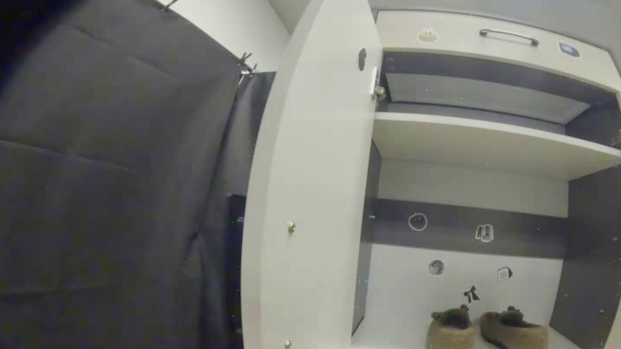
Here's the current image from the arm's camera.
Input: Tell me which of the spot at (x=244, y=117) and the spot at (x=475, y=205) is more distant from the lens.
Output: the spot at (x=244, y=117)
Input: What is the distance between the camera and the spot at (x=540, y=135)?
Output: approximately 32.4 centimetres
Input: How far is the spot at (x=184, y=251) from me, looking through this camera?
Output: approximately 93.3 centimetres
Input: Distance, the spot at (x=540, y=135) to the spot at (x=252, y=99)?
Output: approximately 115.9 centimetres
Input: Straight-line distance, the spot at (x=489, y=185) to the spot at (x=184, y=251)?
Output: approximately 101.5 centimetres
Input: What distance is the spot at (x=252, y=99) from the camera at?
Output: approximately 125.1 centimetres
Input: Find the depth of the spot at (x=449, y=172).
Output: approximately 60.7 centimetres
Input: How far from the camera would you say the spot at (x=489, y=185) is?
Output: approximately 56.7 centimetres
